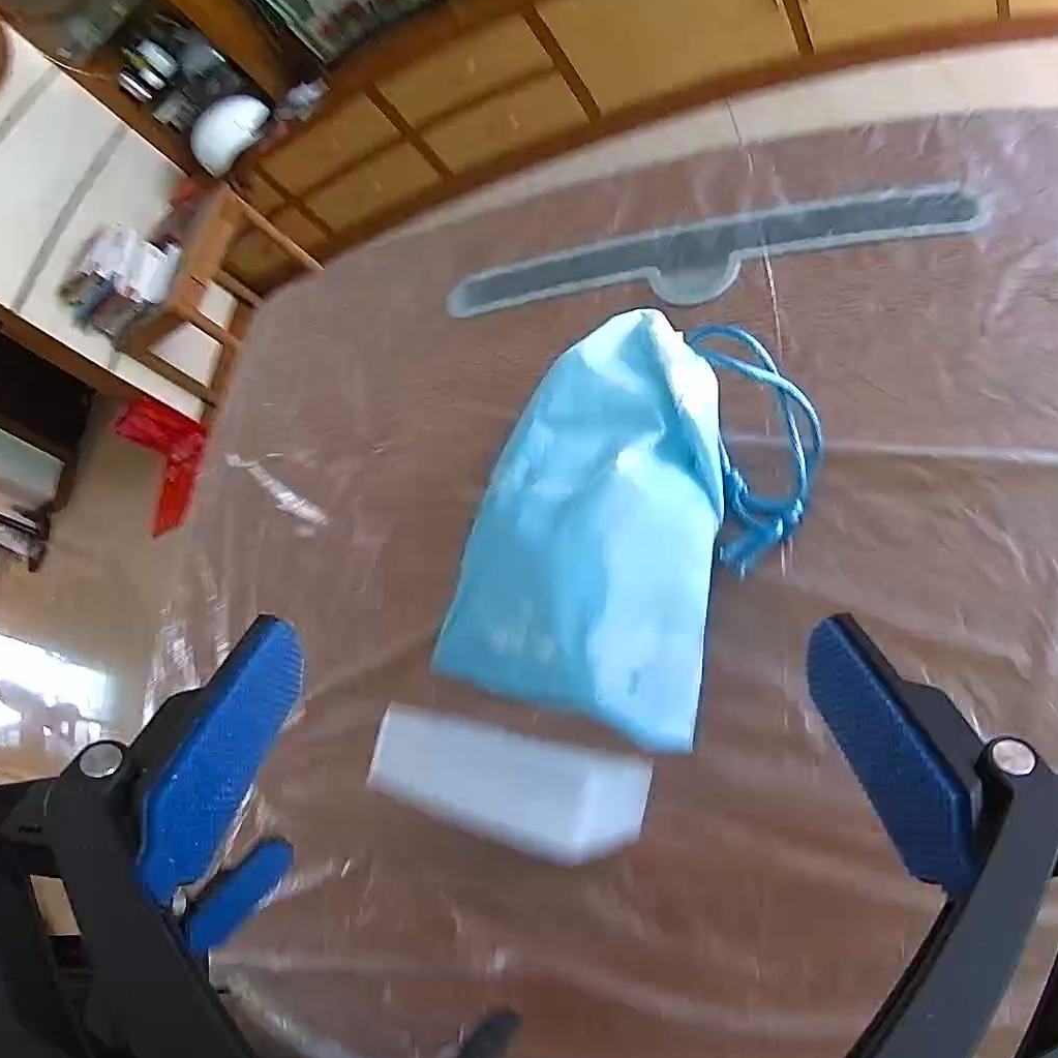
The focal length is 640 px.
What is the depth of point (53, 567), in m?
2.387
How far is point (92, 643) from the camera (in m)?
1.936
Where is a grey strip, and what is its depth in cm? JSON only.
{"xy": [715, 249], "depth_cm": 27.6}
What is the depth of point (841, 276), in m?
0.241
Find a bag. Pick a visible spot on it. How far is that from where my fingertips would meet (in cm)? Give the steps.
Where the fingertips would meet: at (565, 628), depth ≈ 12.9 cm
Bag: at (601, 534), depth ≈ 18.9 cm
Ahead = object depth - fingertip depth = 18.9 - 12.9 = 6.0 cm
Right of the fingertips ≈ 1.1 cm
Down from the fingertips ≈ -1.2 cm
Total distance = sqrt(ahead^2 + right^2 + down^2) = sqrt(6.0^2 + 1.1^2 + (-1.2)^2) = 6.2 cm
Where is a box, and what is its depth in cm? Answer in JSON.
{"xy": [513, 782], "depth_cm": 17.1}
